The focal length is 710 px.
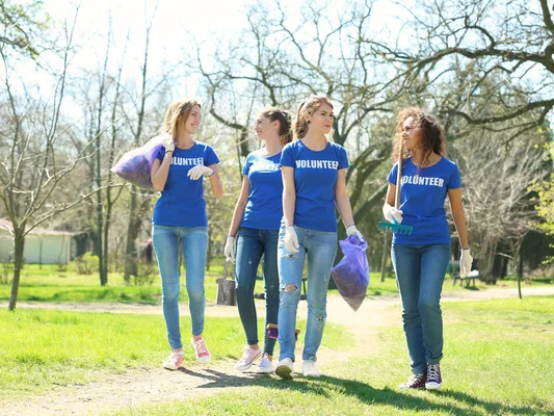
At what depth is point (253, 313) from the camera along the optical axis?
19.8 feet

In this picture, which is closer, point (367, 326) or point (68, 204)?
point (68, 204)

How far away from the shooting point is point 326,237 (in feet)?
17.8

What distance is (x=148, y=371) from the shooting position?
599 centimetres

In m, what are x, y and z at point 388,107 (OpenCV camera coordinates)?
(3.42, -3.08, 21.96)

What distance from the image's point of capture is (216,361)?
6712 millimetres

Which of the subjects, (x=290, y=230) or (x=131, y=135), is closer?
(x=290, y=230)

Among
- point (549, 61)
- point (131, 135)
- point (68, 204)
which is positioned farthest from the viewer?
point (131, 135)

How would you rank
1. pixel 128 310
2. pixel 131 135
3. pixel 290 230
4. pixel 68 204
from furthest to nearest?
1. pixel 131 135
2. pixel 128 310
3. pixel 68 204
4. pixel 290 230

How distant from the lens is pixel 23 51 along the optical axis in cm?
1277

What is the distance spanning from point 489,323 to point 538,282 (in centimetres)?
2932

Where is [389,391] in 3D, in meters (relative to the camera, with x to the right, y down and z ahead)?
(0.81, 1.32, 5.15)

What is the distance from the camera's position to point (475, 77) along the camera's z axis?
13000mm

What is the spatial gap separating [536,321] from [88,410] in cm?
1207

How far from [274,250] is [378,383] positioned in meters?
1.33

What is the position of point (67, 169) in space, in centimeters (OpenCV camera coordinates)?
(-285, -53, 970)

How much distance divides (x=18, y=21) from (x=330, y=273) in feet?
35.1

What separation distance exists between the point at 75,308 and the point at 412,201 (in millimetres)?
10948

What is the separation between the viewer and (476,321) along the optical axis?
1419cm

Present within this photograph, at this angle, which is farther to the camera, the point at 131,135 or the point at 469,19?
the point at 131,135

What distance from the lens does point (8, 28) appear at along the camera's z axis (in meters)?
13.1

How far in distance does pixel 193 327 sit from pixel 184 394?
1275 mm

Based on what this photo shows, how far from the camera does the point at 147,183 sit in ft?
20.0
